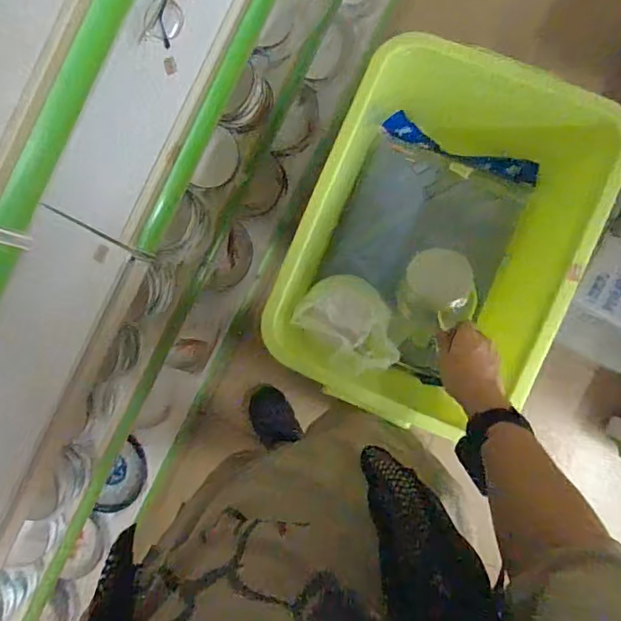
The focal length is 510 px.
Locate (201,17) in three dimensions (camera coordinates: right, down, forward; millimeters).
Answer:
(-153, -410, 681)

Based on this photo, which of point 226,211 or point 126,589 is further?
point 226,211

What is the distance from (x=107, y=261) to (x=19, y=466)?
13.01 inches

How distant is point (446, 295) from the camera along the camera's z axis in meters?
0.735

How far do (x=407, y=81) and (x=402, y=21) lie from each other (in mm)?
912

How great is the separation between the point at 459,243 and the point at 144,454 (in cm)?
92.3

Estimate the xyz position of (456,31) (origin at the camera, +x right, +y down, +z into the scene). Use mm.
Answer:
(465, -893, 1591)

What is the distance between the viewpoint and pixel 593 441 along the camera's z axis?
1.397 m

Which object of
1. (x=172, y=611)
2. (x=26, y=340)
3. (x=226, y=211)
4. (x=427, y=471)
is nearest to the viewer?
(x=172, y=611)

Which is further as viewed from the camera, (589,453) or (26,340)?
(589,453)

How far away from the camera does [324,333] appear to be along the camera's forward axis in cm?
75.6

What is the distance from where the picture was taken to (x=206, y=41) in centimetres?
69.3

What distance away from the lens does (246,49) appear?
0.684m

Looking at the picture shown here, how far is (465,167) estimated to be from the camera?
2.980 ft

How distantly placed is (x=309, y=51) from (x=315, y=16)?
0.208ft

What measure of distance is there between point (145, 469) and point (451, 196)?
102.2 cm

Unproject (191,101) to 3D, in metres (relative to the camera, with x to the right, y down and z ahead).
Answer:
(-0.160, -0.281, 0.662)

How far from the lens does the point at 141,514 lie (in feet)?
4.521

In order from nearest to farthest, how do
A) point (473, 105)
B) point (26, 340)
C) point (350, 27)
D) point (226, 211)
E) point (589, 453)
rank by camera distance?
point (26, 340) < point (473, 105) < point (226, 211) < point (350, 27) < point (589, 453)

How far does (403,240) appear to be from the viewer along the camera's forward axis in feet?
3.047

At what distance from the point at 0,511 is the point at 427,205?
32.65 inches

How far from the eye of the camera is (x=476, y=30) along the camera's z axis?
5.128ft
